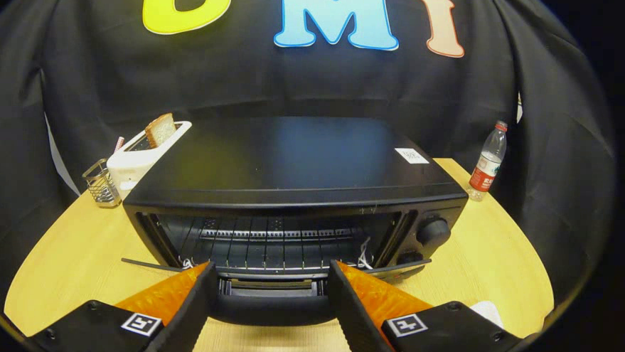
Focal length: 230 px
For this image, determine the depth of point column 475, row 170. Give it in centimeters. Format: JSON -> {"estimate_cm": 47.6}
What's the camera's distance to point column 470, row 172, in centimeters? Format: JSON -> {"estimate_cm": 82.5}
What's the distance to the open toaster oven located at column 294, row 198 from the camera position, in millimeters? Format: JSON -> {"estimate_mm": 171}
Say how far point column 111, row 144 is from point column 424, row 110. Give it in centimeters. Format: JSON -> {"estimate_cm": 102.6}
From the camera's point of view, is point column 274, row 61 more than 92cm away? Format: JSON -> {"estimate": false}
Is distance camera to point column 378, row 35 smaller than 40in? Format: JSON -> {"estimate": true}
